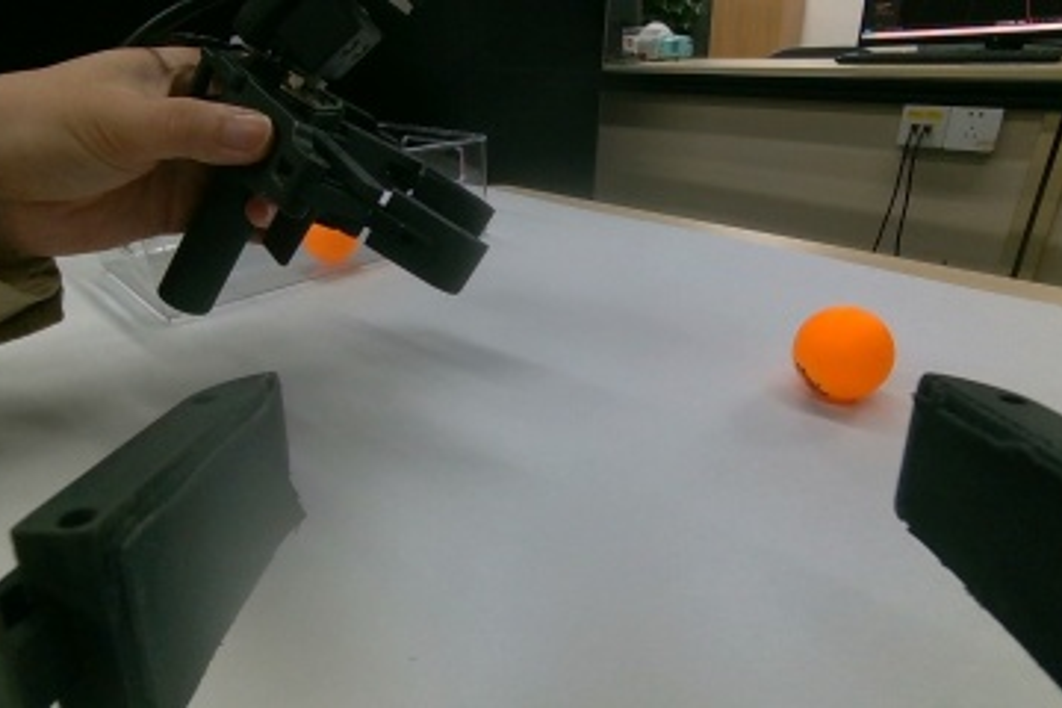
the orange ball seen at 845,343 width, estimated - 38 mm
